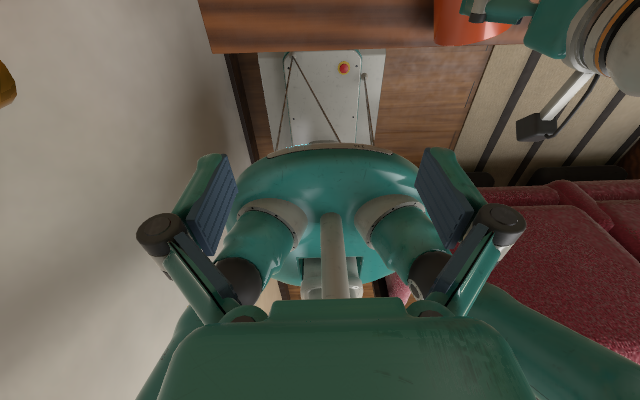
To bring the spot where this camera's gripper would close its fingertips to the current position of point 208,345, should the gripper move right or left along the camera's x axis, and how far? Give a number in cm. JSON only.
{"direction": "left", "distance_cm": 2.5}

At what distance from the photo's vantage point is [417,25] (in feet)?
1.372

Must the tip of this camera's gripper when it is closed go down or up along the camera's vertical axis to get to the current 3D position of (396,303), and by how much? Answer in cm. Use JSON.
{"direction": "down", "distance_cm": 4.1}

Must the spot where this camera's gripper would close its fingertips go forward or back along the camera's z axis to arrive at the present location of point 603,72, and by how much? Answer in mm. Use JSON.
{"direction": "forward", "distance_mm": 52}

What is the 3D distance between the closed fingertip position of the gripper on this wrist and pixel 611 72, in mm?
202

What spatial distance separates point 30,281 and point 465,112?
1.613 meters

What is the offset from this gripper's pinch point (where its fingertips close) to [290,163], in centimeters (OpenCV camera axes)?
(-6.3, -5.8, 39.0)

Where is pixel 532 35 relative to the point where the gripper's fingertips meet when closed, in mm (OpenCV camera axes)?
(177, -123, 84)

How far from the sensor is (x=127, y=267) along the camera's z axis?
19.20 inches

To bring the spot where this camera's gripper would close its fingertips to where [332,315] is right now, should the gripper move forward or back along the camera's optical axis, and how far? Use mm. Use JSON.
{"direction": "back", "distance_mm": 76}

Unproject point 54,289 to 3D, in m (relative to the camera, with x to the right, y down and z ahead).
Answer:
(-0.363, 0.122, 0.354)

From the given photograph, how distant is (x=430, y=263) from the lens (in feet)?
1.543

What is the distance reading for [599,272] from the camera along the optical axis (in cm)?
88.3

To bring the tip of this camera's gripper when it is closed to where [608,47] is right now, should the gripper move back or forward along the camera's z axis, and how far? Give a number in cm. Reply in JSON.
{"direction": "forward", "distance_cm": 3.6}

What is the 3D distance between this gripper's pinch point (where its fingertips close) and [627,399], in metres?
0.335

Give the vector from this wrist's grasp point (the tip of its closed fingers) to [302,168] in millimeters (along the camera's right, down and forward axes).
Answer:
(-38, -48, 388)

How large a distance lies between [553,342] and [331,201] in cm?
40.2

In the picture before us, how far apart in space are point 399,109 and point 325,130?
444mm

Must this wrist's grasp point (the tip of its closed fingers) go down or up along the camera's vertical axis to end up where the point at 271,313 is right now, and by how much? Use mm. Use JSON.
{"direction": "down", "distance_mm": 43}

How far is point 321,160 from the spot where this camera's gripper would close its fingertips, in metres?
0.390
